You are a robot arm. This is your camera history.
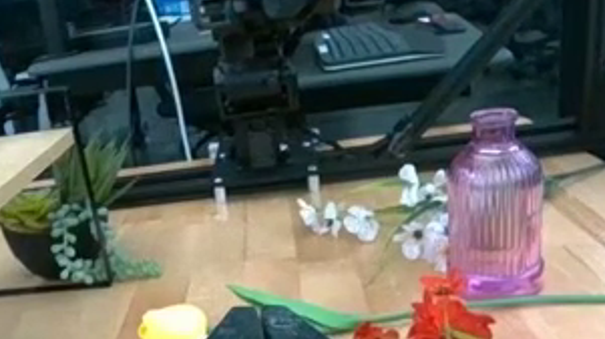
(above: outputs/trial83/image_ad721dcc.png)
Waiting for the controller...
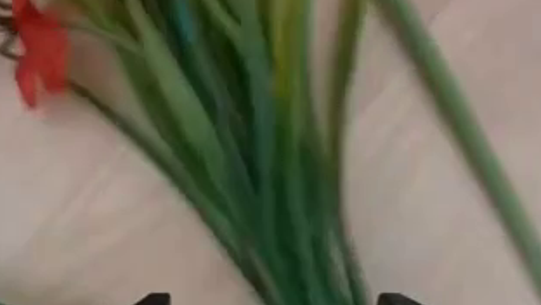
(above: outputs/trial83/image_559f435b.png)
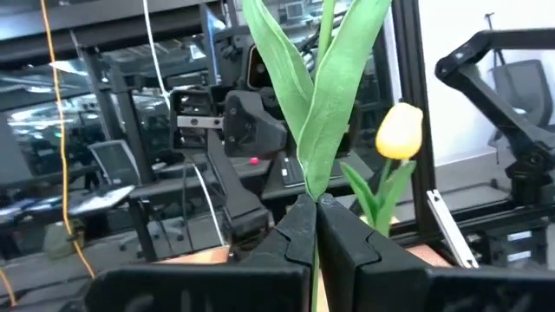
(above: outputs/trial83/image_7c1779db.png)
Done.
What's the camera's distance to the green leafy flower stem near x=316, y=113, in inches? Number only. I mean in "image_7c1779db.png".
4.1
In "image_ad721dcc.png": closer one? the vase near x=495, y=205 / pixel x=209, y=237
vase near x=495, y=205
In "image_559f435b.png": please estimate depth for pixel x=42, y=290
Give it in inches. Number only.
5.5
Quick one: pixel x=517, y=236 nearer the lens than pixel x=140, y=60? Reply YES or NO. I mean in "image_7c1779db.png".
YES
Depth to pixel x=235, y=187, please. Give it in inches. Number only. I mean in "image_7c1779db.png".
21.9
